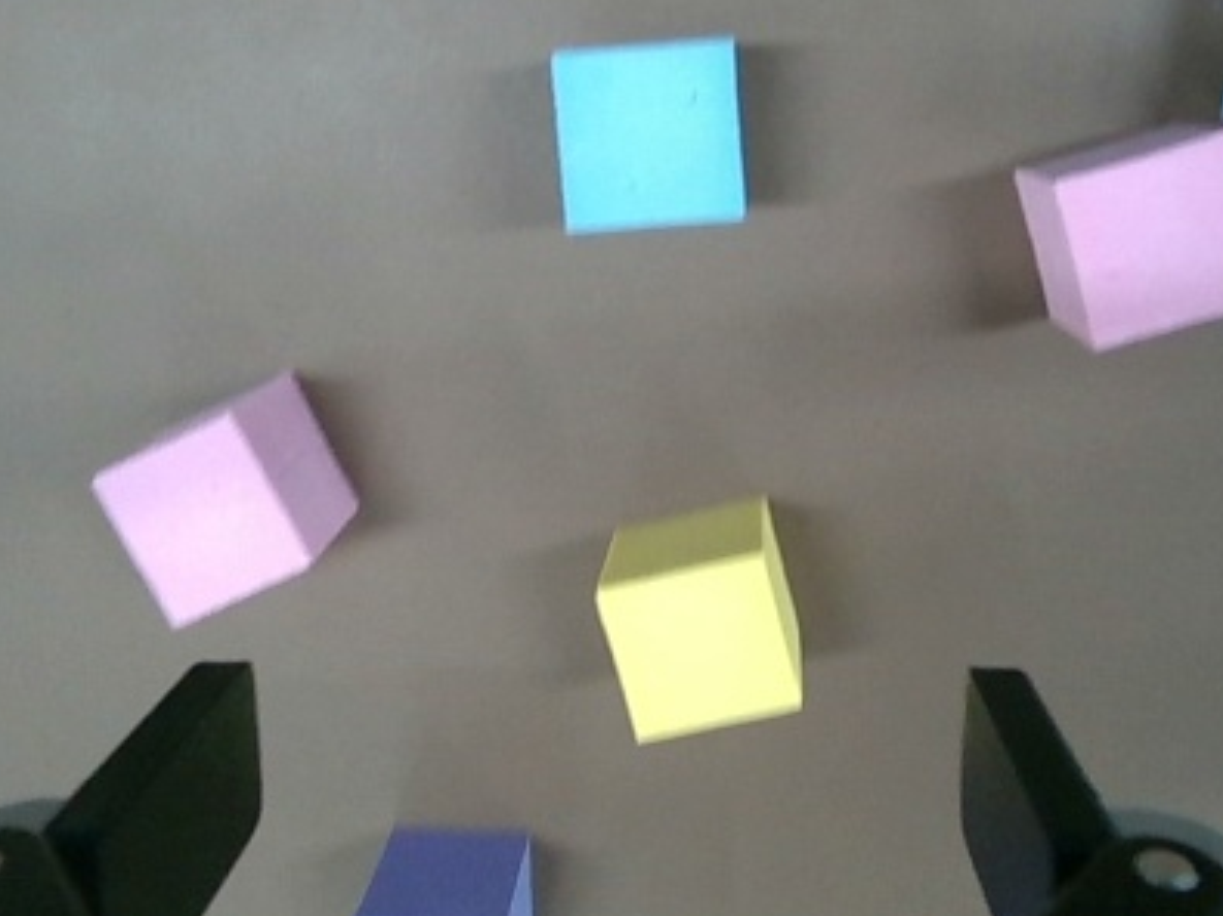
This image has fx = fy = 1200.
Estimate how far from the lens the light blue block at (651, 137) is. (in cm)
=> 40.0 centimeters
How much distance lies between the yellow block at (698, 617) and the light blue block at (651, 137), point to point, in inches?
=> 6.7 inches
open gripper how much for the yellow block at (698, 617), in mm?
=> 66 millimeters
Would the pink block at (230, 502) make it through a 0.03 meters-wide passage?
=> No
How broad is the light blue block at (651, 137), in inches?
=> 2.4 inches
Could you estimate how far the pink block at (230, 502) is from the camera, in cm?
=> 43.0 centimeters
